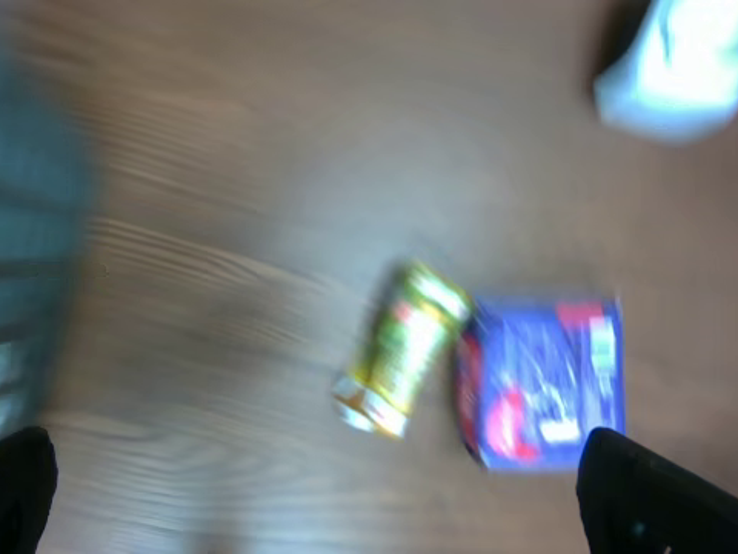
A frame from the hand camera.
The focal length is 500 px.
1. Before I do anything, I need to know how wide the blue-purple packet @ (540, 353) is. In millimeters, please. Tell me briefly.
The span of the blue-purple packet @ (540, 353) from edge to edge is 125 millimeters.
